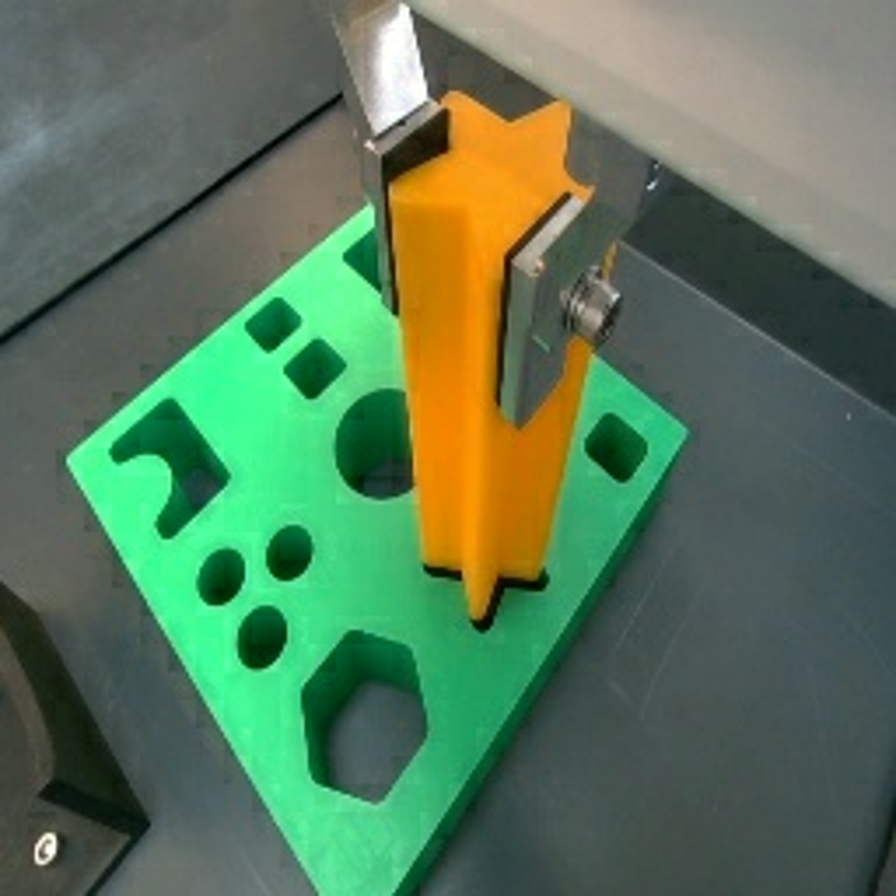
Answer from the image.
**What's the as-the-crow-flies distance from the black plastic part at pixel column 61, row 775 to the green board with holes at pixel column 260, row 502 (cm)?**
11.0

